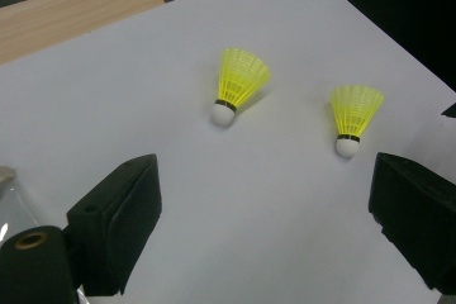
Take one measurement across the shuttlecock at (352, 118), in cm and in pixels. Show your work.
Physical size ≈ 4.7 cm
Endpoints: (331, 108), (366, 126)
Apparent size = √((366 − 331)² + (126 − 108)²) = 39 px
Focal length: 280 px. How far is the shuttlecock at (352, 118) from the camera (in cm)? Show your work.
Distance from the camera = focal length × physical size / apparent size = 280 × 4.7 / 39 = 33.7 cm
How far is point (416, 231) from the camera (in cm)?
7.3
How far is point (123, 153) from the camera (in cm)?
28.4
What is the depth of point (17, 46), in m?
0.320
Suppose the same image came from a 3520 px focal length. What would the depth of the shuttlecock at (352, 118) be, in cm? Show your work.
Distance from the camera = focal length × physical size / apparent size = 3520 × 4.7 / 39 = 424.2 cm
